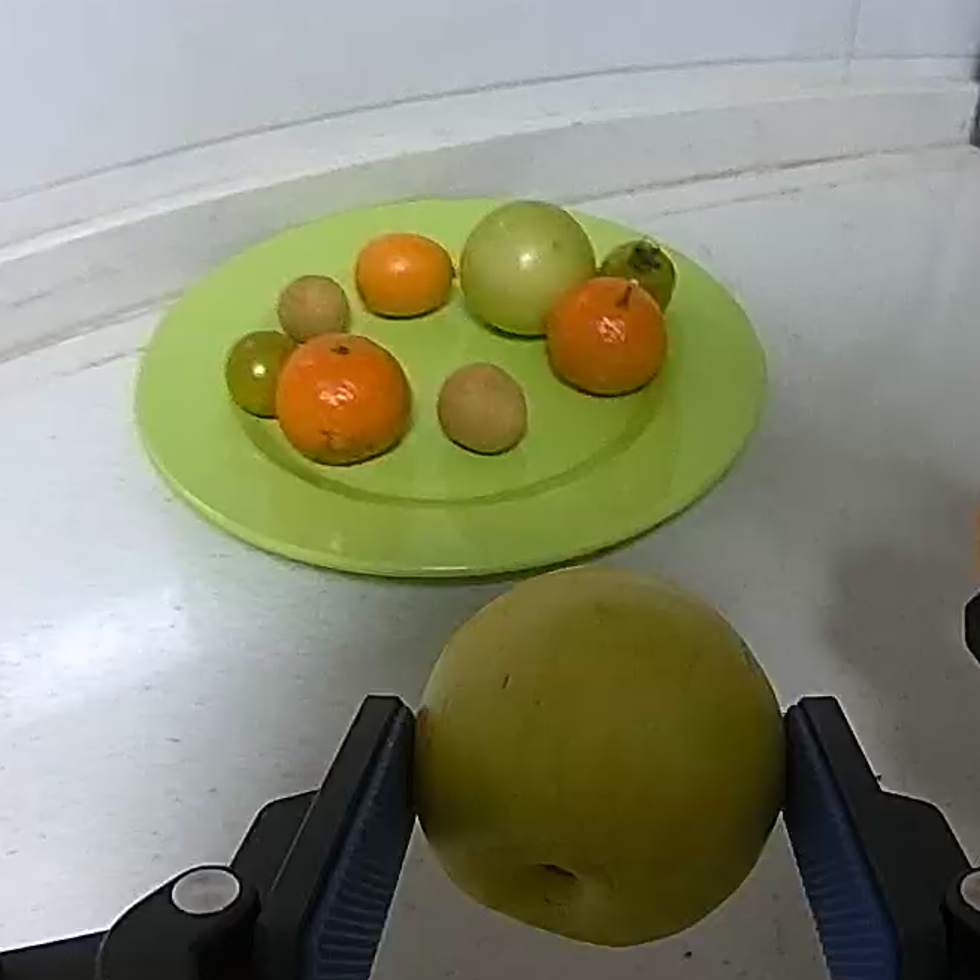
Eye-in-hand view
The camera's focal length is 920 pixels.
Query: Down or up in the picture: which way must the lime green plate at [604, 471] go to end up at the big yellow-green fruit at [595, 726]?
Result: down
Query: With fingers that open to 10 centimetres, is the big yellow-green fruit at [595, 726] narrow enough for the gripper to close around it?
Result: Yes.
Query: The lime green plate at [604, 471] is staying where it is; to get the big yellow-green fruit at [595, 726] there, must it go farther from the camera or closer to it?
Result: farther
